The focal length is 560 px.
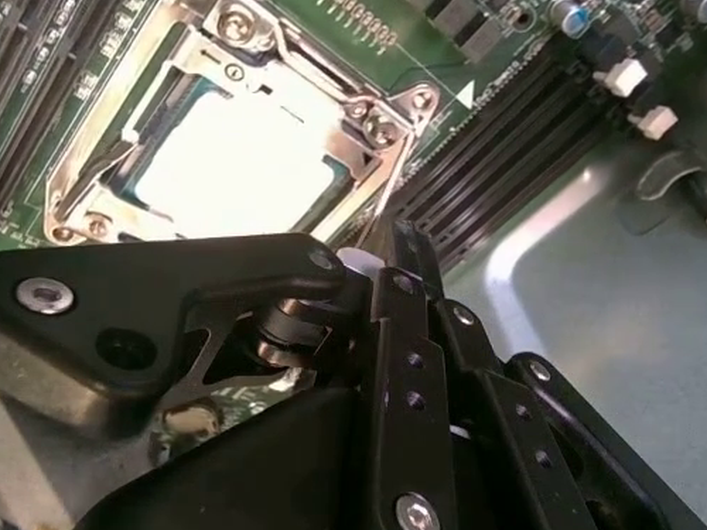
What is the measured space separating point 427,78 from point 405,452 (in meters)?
0.107

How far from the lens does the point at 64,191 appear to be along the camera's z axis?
15.2 centimetres

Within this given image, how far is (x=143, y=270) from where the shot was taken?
0.271 ft

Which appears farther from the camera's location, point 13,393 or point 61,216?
point 61,216

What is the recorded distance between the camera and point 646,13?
0.471 ft

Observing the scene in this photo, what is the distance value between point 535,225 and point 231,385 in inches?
5.01

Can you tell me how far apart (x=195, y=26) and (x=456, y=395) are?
3.87 inches

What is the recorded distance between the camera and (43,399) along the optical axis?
2.54 inches

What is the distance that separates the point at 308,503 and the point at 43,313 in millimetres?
39

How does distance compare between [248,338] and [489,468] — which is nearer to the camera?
[489,468]

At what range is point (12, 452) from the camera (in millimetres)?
66

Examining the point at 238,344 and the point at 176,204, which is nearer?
the point at 238,344

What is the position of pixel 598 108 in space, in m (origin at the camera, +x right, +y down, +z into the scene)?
(0.069, -0.044, 0.154)

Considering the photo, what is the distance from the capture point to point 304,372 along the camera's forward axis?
0.366 feet

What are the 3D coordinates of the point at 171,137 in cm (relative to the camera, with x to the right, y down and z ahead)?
(-4.5, -3.2, 14.1)

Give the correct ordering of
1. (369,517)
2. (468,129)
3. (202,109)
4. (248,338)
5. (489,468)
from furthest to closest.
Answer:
(468,129)
(202,109)
(248,338)
(489,468)
(369,517)

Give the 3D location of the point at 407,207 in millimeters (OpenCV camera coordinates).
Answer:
(17, -18, 176)

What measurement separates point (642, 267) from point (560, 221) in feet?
0.113

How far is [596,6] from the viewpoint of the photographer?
14.0cm

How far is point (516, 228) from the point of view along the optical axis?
191 millimetres

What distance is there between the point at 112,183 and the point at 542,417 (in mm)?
119

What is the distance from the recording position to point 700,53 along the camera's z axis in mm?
155

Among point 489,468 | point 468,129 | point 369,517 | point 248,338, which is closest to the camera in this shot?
point 369,517
